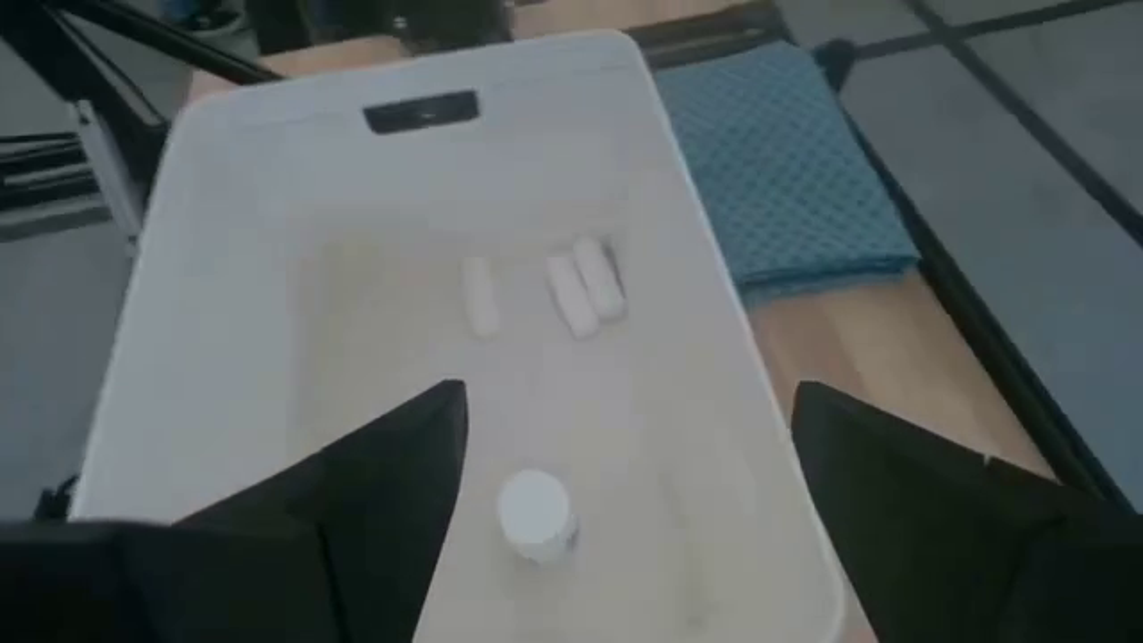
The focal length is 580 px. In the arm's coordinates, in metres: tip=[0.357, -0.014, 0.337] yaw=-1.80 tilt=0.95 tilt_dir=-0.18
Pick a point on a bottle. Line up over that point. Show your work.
Bottle: at (533, 509)
Where the gripper would land: (620, 621)
Error right in the picture ≈ -0.050 m
Error up in the picture ≈ 0.050 m
Picture right, in the arm's axes = (cos(yaw), sin(yaw)) = (cos(-1.80), sin(-1.80)) = (-0.227, -0.974)
Picture up, in the arm's axes = (-sin(yaw), cos(yaw)) = (0.974, -0.227)
Move = error right · picture right + error up · picture up = -0.050 · (-0.227, -0.974) + 0.050 · (0.974, -0.227) = (0.060, 0.037) m
Target = tip + move = (0.357, -0.014) + (0.060, 0.037) = (0.417, 0.023) m
Length of the move = √(0.060² + 0.037²) = 0.070 m
Lined up before the move (within 0.02 m)? 0.070 ≥ 0.02, so no
